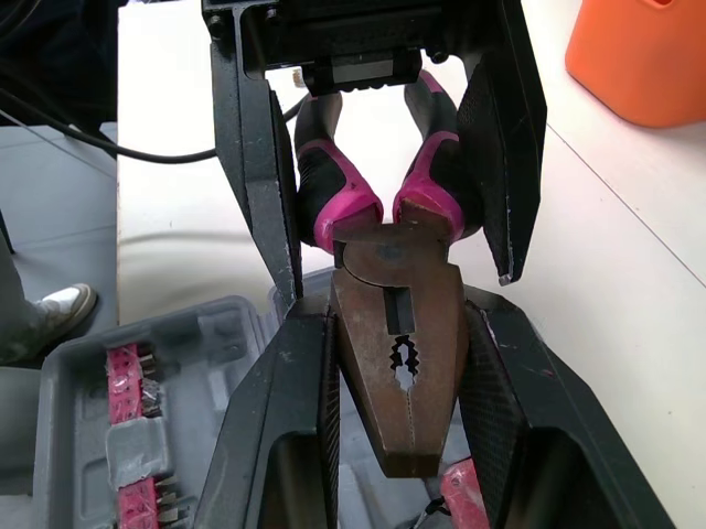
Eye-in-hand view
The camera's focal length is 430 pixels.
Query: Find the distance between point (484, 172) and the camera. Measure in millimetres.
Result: 107 millimetres
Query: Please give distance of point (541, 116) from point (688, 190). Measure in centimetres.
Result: 37.9 centimetres
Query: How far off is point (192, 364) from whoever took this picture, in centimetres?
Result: 25.8 centimetres
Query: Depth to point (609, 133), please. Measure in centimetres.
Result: 42.5 centimetres
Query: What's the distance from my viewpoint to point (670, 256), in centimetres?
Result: 33.1 centimetres
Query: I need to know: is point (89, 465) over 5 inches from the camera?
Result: yes
